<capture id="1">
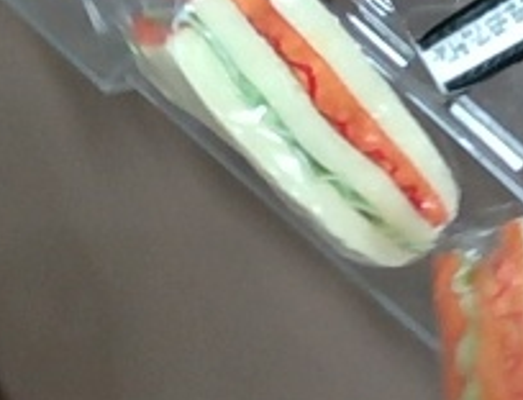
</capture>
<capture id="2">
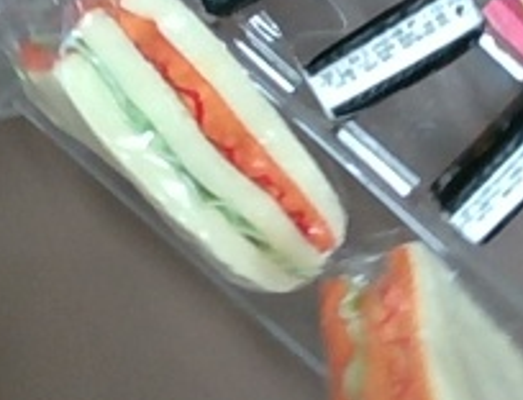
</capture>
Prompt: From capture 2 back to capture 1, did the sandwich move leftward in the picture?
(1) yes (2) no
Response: (2)

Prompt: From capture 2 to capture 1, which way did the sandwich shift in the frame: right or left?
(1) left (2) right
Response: (2)

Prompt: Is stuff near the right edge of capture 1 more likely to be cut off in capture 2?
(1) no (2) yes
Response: (1)

